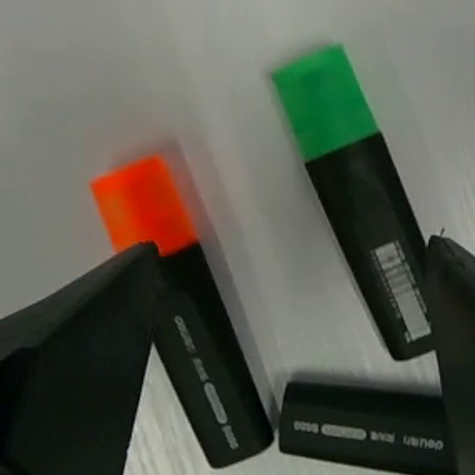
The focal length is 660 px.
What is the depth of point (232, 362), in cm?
21.7
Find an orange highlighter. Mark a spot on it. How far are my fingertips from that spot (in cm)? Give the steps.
Where the fingertips would meet: at (291, 253), depth ≈ 14.9 cm
Orange highlighter: at (139, 200), depth ≈ 21.5 cm
Ahead = object depth − fingertip depth = 21.5 − 14.9 = 6.6 cm
Right of the fingertips ≈ -5.2 cm
Down from the fingertips ≈ -0.8 cm
Distance = √(ahead² + right² + down²) = √(6.6² + (-5.2)² + (-0.8)²) = 8.4 cm
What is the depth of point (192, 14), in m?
0.230
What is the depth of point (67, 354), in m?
0.094
